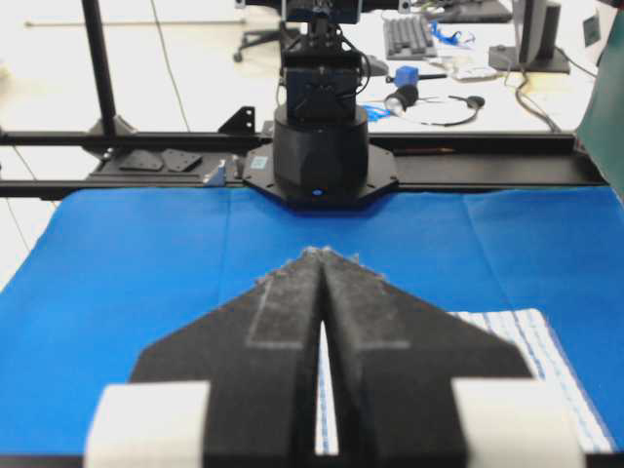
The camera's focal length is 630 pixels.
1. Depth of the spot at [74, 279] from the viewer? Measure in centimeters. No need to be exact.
The distance between the lens and the spot at [74, 279] is 64 centimeters.
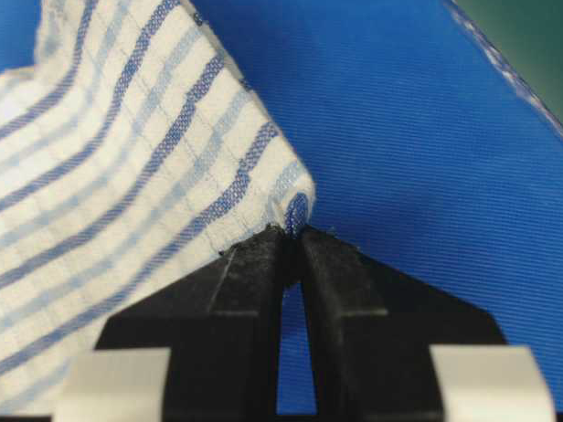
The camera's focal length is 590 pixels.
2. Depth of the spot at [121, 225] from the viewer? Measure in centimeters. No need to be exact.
The distance between the lens and the spot at [121, 225] is 22 centimeters.
